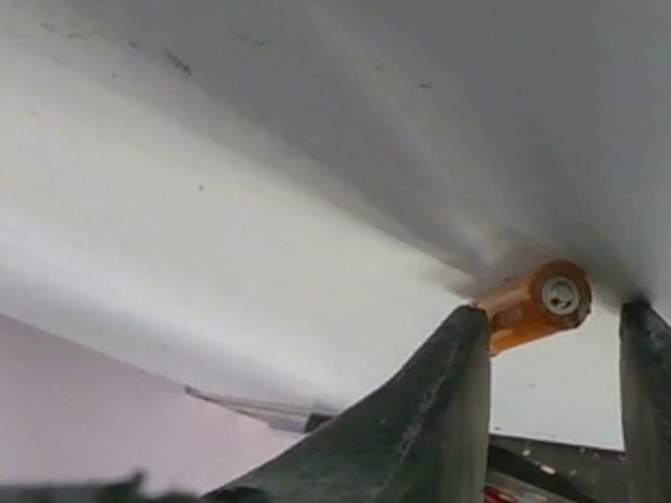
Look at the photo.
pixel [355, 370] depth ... 12.7in.
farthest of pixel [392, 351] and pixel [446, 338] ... Pixel [392, 351].
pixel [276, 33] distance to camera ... 4.0in.
